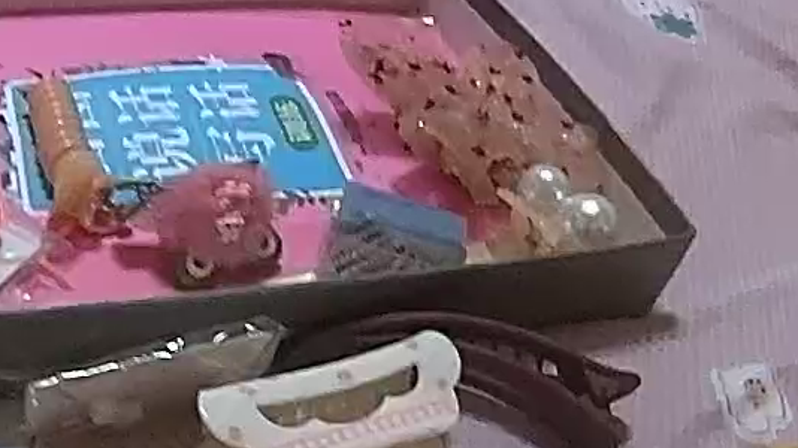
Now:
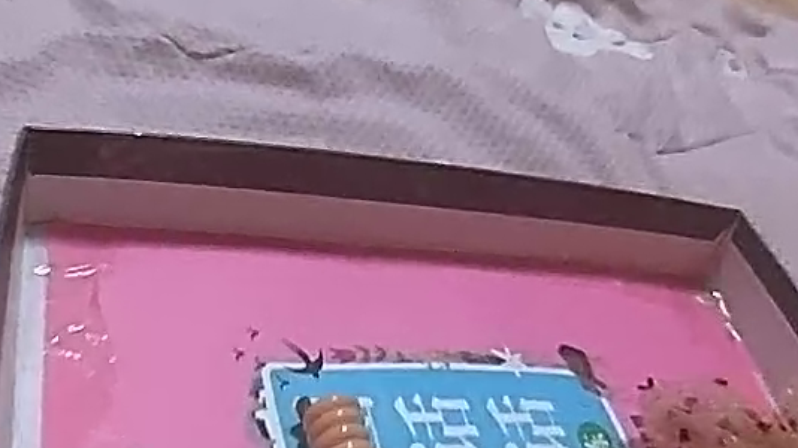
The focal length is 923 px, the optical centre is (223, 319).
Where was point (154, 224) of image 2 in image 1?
out of view
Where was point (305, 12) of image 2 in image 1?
out of view
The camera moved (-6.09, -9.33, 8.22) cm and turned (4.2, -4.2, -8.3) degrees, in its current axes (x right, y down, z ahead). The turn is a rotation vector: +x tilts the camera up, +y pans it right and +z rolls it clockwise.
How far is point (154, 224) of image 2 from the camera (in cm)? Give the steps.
Same point in image 1: out of view, so can't triangulate
Depth by eye ~ 32.1 cm
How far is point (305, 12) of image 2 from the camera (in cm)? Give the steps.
Same point in image 1: out of view, so can't triangulate
Depth by eye ~ 45.3 cm
